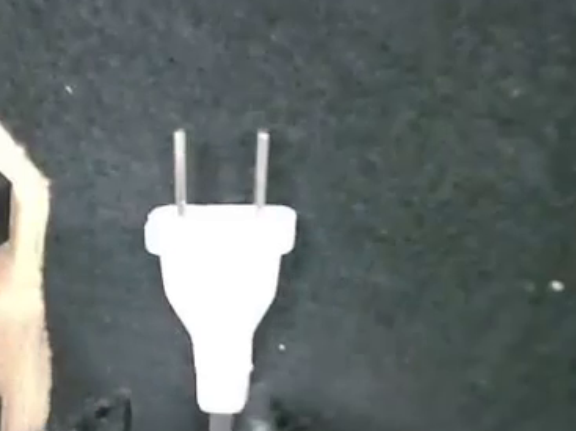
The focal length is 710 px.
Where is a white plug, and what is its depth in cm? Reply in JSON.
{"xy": [220, 251], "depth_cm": 12.0}
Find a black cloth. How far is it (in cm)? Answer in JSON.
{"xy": [479, 116], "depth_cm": 10.9}
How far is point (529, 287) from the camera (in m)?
0.118
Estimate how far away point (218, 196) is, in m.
0.125
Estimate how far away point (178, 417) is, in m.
0.147
